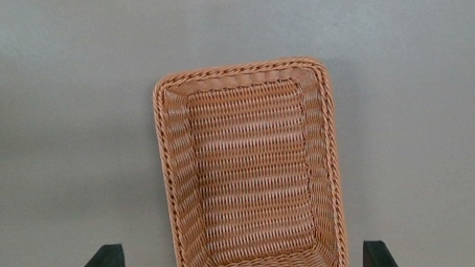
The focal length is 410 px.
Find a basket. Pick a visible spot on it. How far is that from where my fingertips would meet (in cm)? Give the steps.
Where the fingertips would meet: pixel (244, 249), depth ≈ 16.4 cm
Basket: pixel (246, 131), depth ≈ 61.7 cm
Forward = object depth − fingertip depth = 61.7 − 16.4 = 45.3 cm
Right of the fingertips ≈ -2.7 cm
Down from the fingertips ≈ -1.5 cm
Total distance = √(forward² + right² + down²) = √(45.3² + (-2.7)² + (-1.5)²) = 45.4 cm
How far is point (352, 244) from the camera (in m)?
0.64
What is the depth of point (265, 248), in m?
0.64
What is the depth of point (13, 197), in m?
0.63
